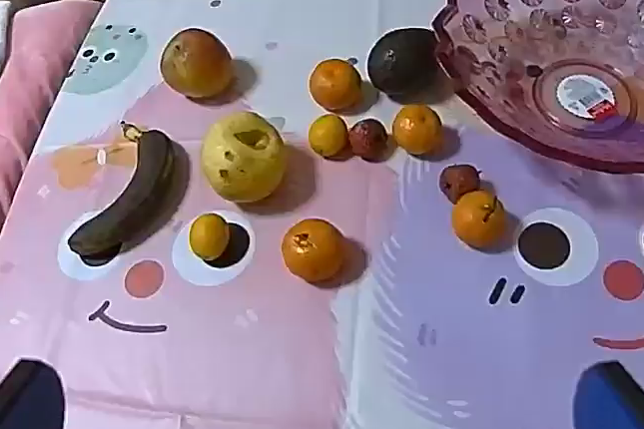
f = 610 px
Q1. Measuring how far the yellow fruit near [242, 152] is from the dark round fruit near [457, 179], with the tape's end hooked on the yellow fruit near [242, 152], which way does the tape run across the photo: left or right?
a: right
b: left
A1. a

Q2. Which horizontal direction in the image must a gripper holding the dark rough avocado near [402, 66] go to deliver it to the yellow fruit near [242, 152], right or left?
a: right
b: left
A2. b

